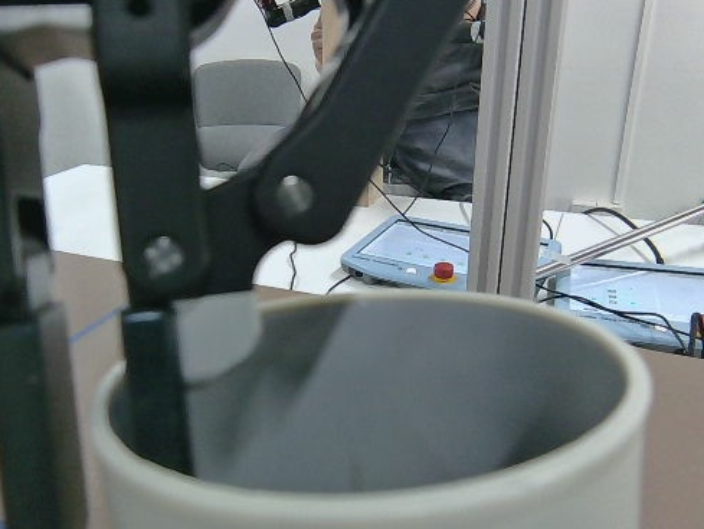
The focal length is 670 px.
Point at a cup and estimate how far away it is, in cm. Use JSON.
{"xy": [416, 457], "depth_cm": 14.3}
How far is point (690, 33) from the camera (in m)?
2.12
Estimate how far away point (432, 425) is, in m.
0.14
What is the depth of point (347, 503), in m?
0.07
